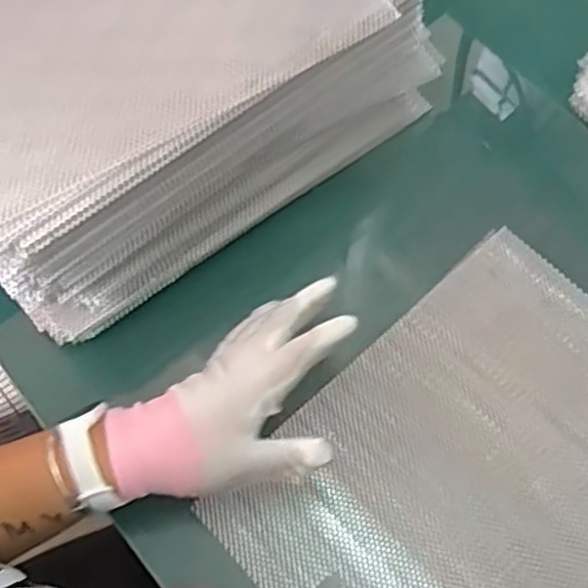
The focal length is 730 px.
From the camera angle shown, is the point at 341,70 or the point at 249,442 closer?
the point at 249,442

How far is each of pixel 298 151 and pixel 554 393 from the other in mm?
265

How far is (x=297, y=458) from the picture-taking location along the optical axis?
1.417 ft

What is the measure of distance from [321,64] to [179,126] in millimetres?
107

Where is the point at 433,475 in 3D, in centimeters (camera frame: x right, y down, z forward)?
(10.0, 13.1, 51.3)

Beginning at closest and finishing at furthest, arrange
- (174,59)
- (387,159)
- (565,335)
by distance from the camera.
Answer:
(174,59) < (565,335) < (387,159)

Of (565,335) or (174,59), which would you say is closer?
(174,59)

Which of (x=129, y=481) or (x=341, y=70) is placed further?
(x=341, y=70)

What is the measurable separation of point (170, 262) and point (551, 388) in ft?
0.984

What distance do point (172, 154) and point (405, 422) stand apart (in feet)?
0.819

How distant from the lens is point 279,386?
1.459ft

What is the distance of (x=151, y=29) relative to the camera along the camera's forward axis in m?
0.486

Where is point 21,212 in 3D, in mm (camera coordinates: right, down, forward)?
(-161, -47, 435)

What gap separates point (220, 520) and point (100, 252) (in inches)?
7.86

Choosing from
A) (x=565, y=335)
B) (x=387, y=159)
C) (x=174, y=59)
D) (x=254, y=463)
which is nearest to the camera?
(x=254, y=463)

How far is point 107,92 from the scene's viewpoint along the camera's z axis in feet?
1.534

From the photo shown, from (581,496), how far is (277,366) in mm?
238

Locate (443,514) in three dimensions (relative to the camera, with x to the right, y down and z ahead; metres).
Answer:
(0.104, 0.155, 0.500)

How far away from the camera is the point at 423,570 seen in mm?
484

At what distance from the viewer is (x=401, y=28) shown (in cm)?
53.5

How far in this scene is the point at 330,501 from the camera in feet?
1.637

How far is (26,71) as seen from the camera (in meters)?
0.479

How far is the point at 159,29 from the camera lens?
0.487 m
